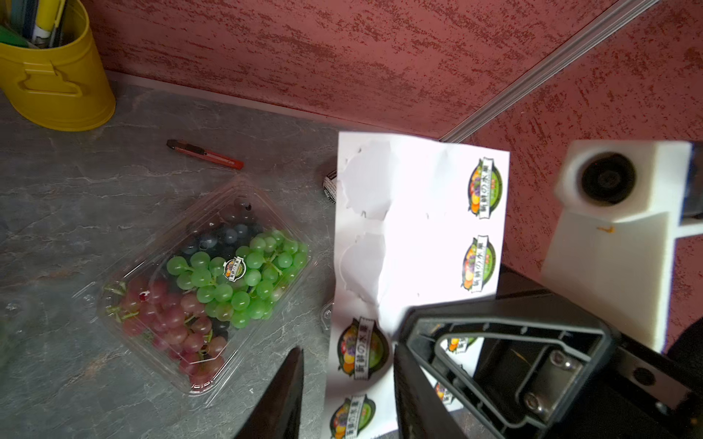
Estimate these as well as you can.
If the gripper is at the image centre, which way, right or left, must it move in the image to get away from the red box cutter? right
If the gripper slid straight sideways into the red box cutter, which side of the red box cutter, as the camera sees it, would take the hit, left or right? right
